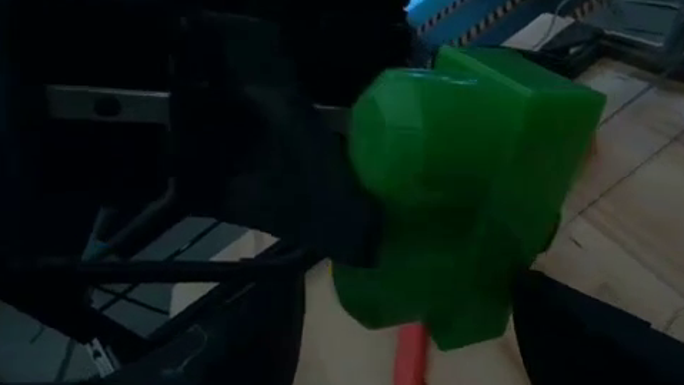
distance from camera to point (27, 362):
3.056 m
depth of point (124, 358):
0.611 m
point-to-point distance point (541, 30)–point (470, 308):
0.682 m
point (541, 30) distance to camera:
0.671 m
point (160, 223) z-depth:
0.932 m
